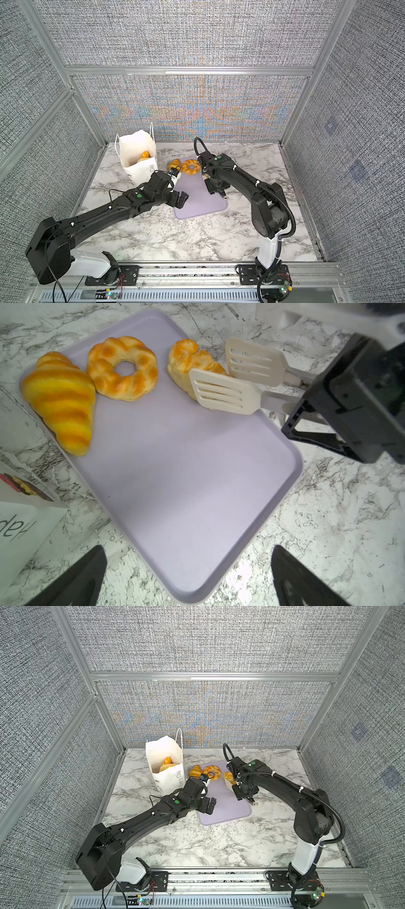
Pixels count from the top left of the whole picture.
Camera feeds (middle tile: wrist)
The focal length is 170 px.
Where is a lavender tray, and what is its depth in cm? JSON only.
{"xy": [199, 486], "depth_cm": 24.2}
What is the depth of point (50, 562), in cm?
19.6
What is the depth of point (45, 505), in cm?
17.2
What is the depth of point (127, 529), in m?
0.215
